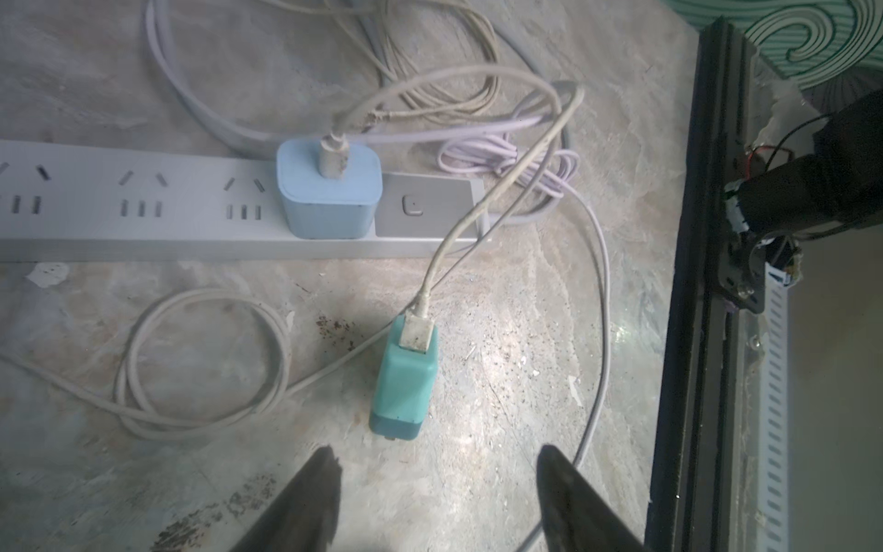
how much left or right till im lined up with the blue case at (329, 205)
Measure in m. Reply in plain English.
Around 0.048 m left.

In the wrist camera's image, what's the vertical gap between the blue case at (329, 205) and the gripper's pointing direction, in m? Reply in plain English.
The blue case at (329, 205) is 0.054 m up.

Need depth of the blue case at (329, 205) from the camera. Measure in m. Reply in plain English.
It's roughly 0.140 m from the lens.

